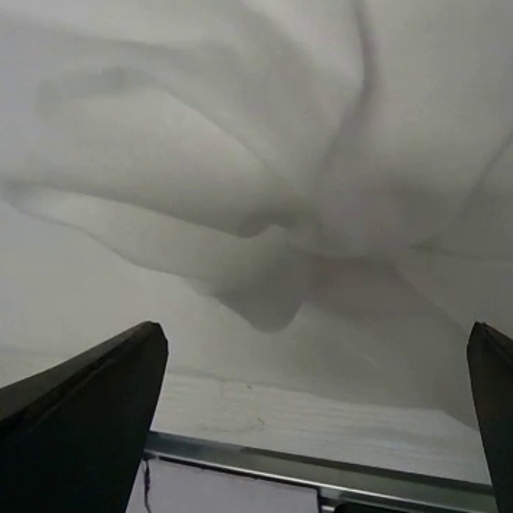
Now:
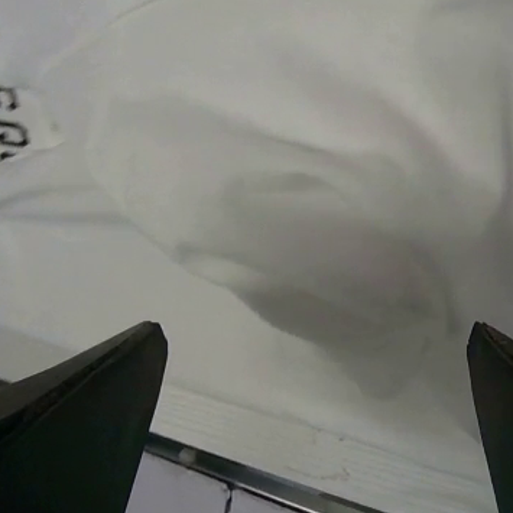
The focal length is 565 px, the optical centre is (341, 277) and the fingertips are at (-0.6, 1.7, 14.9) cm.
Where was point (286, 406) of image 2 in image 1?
[188, 360]
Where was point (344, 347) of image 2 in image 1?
[221, 278]
